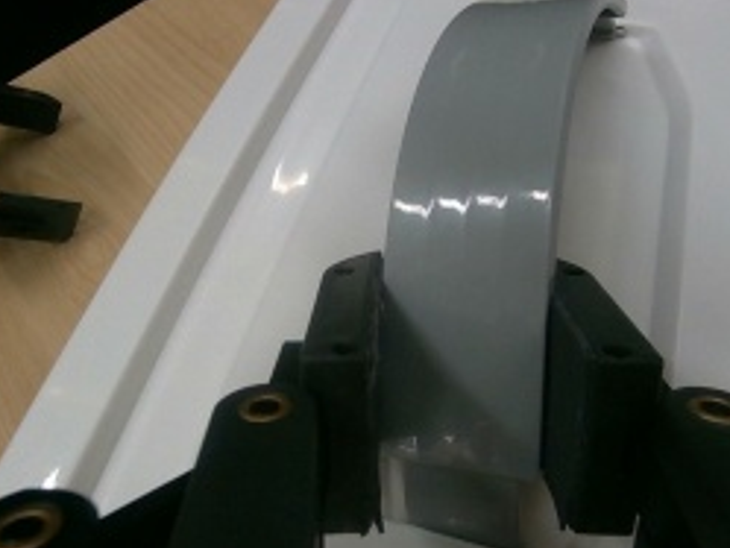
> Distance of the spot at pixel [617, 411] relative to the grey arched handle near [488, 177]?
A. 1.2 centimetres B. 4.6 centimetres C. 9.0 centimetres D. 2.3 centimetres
B. 4.6 centimetres
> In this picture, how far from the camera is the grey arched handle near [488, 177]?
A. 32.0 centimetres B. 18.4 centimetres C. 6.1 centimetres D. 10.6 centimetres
D. 10.6 centimetres
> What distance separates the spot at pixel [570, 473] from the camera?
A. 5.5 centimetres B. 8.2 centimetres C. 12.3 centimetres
B. 8.2 centimetres
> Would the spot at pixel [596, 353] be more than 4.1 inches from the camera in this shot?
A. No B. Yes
A. No
